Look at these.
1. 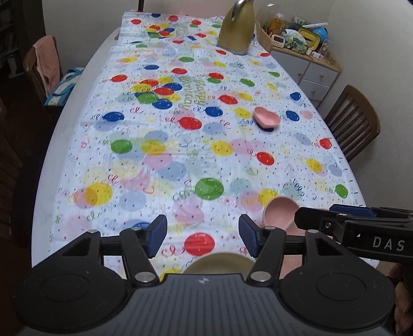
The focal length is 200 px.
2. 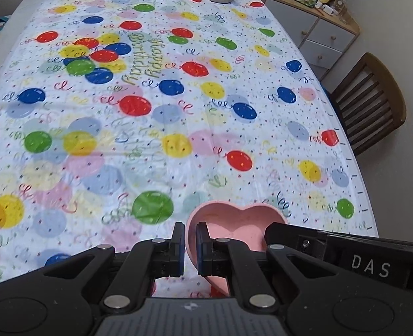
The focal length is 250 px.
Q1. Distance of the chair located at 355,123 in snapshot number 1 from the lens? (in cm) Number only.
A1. 92.0

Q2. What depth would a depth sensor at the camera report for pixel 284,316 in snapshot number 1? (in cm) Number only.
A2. 4.0

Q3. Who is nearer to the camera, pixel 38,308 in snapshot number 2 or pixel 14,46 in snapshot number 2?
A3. pixel 38,308 in snapshot number 2

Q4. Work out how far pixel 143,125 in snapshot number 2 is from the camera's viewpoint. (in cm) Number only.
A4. 35.3

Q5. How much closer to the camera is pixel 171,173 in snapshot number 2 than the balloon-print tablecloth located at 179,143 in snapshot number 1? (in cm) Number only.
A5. 6.0

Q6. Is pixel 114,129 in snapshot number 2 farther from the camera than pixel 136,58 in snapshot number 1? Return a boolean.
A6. False

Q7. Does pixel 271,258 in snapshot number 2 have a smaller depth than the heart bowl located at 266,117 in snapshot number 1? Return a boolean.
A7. True

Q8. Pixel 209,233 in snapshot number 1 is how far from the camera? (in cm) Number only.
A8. 30.1

